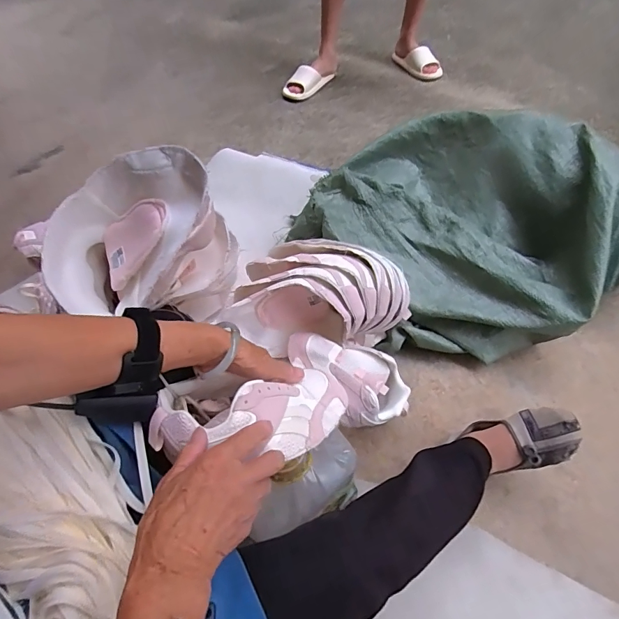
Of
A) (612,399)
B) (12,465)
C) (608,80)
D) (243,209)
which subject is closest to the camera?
(12,465)

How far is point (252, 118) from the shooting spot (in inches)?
53.05

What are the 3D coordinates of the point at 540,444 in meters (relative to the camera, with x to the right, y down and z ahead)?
(0.345, 0.202, 0.584)

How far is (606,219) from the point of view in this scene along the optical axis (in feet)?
2.276

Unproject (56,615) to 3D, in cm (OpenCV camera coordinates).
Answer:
(-18.7, 22.7, 29.8)

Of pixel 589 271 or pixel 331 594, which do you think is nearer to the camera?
pixel 331 594

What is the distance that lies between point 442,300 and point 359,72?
4.209 feet

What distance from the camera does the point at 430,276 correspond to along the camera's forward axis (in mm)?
809

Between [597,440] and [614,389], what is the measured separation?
0.411 feet

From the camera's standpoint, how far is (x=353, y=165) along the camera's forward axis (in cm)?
91.7

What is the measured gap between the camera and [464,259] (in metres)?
0.769

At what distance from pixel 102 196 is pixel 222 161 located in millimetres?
821

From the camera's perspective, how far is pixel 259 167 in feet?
3.955

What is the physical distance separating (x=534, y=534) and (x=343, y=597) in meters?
0.459

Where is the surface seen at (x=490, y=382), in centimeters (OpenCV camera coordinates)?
(37.1, 14.8, 80.1)

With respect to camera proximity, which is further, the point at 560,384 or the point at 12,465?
the point at 560,384

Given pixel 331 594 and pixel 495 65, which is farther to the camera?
pixel 495 65

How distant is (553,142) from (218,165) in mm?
881

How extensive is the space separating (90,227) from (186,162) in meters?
0.166

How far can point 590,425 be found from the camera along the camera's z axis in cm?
74.1

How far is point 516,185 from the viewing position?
31.57 inches

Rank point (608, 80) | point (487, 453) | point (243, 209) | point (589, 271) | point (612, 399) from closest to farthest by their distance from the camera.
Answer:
point (487, 453), point (589, 271), point (612, 399), point (243, 209), point (608, 80)

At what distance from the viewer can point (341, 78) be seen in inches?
62.55
